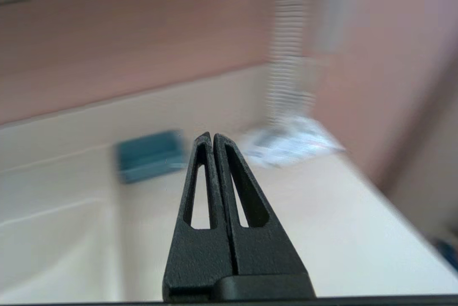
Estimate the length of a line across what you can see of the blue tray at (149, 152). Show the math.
Actual size ≈ 7.6 cm
Opposite edges: (145, 136), (155, 177)
Apparent size = sqrt((155 - 145)^2 + (177 - 136)^2) = 42 px
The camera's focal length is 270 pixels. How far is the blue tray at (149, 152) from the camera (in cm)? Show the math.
Depth = focal length * actual size / apparent size = 270 * 7.6 / 42 = 48.9 cm
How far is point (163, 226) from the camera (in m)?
0.43
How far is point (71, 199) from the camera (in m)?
0.41
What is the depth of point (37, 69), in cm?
38.9
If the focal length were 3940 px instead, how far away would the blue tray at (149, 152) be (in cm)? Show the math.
Depth = focal length * actual size / apparent size = 3940 * 7.6 / 42 = 713.0 cm
